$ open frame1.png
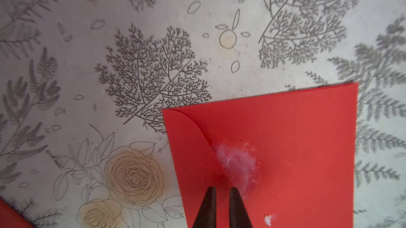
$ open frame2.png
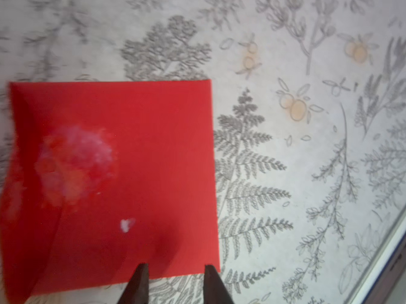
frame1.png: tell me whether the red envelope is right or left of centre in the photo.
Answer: right
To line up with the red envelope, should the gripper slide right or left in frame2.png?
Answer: left
